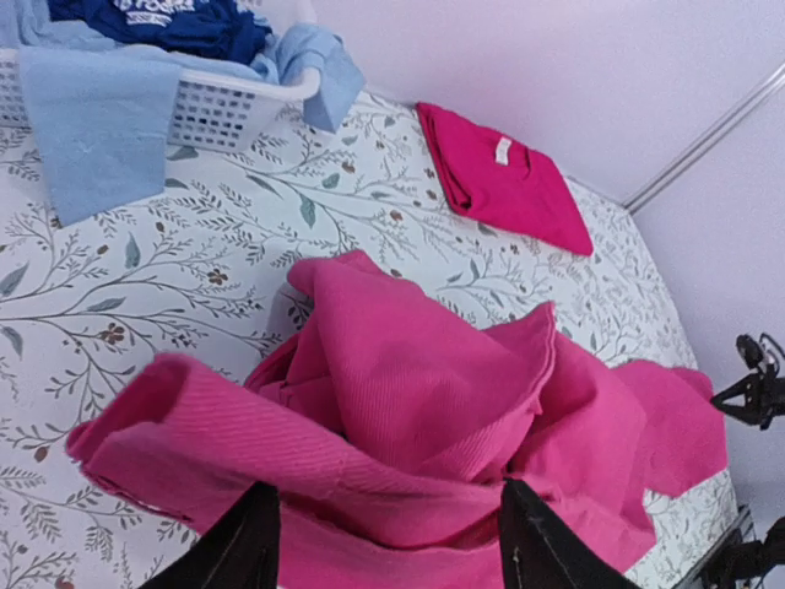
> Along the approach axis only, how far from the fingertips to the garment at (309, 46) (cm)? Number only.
32
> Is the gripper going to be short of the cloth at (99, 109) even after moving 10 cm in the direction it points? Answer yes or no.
yes
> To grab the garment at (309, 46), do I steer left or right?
left
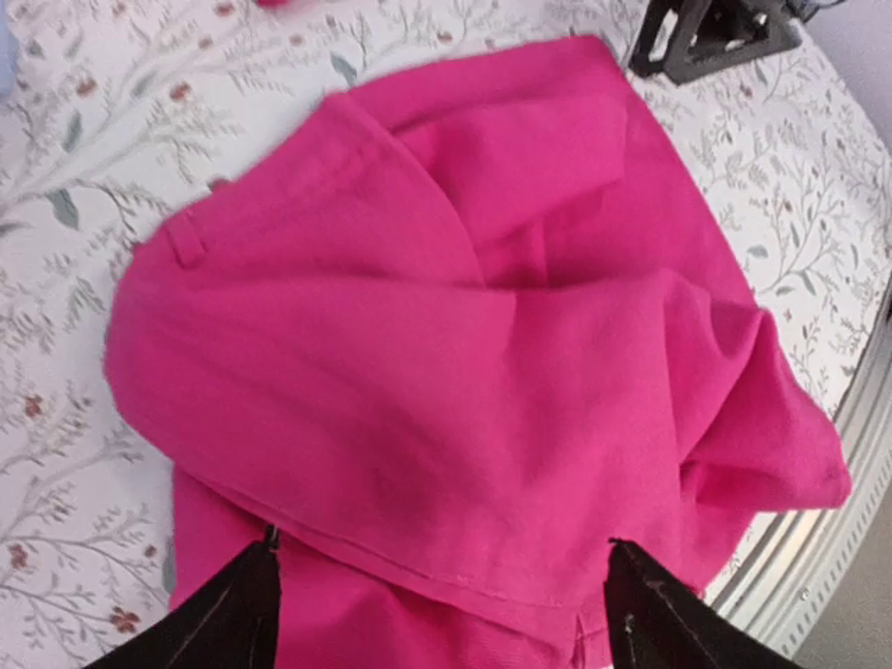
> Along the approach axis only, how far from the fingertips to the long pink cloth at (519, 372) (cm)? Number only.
9
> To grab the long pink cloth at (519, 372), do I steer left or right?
right
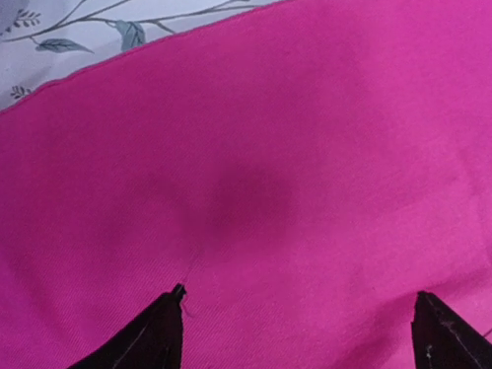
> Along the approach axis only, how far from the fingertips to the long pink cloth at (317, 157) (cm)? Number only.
8
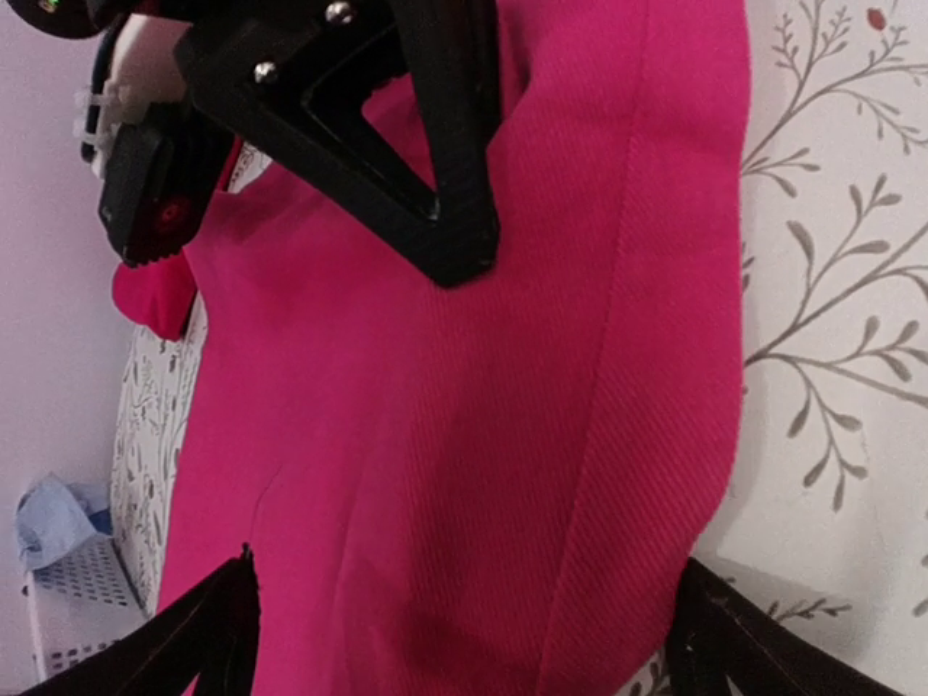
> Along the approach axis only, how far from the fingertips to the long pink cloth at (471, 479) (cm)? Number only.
2
